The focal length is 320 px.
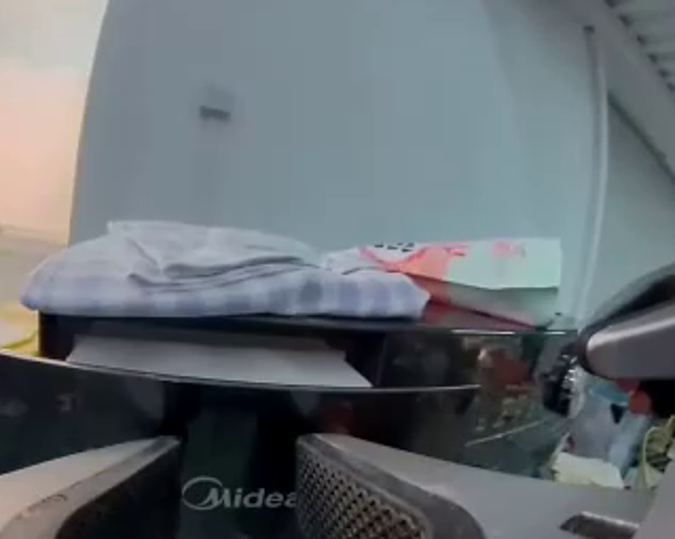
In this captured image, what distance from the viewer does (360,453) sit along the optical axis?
0.265 feet

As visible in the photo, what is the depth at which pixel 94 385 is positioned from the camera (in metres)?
0.073

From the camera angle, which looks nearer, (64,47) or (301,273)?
(301,273)

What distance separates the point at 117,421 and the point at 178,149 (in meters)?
0.885

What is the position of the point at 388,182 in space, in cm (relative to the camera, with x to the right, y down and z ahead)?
(17.3, -28.4, 108.5)

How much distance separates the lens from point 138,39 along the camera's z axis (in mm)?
673

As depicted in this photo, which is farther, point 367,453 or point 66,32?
point 66,32

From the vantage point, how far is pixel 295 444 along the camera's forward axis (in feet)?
0.315

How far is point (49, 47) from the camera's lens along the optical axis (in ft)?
2.532

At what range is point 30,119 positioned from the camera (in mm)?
794

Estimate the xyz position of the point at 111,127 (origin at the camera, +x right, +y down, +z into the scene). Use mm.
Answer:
(-588, -407, 684)

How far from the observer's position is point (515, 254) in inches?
11.88

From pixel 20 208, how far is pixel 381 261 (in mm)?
1361

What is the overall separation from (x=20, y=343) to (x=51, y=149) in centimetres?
84.7

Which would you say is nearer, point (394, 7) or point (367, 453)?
point (367, 453)

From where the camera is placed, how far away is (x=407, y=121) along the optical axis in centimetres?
108.3

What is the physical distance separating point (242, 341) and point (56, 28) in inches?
60.69

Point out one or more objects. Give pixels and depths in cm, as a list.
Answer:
- detergent drawer (216, 360): 16.9 cm
- folded checked cloth (223, 269): 15.1 cm
